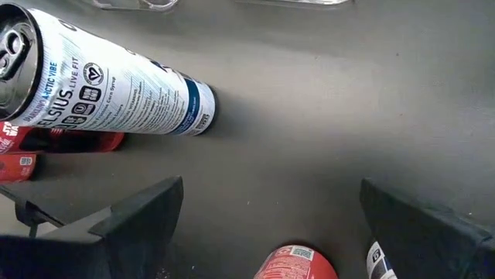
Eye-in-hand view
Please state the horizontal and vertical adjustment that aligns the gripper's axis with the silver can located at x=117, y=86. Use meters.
Left 0.083 meters, up 0.035 meters.
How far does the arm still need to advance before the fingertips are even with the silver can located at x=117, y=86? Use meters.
Approximately 0.045 meters.
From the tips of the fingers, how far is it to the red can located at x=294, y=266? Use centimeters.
Approximately 9.7 centimeters.
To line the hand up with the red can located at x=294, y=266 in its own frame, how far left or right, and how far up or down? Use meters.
Right 0.022 meters, down 0.087 meters.
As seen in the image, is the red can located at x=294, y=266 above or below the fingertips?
Below.
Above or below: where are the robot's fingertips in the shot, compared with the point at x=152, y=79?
Below.
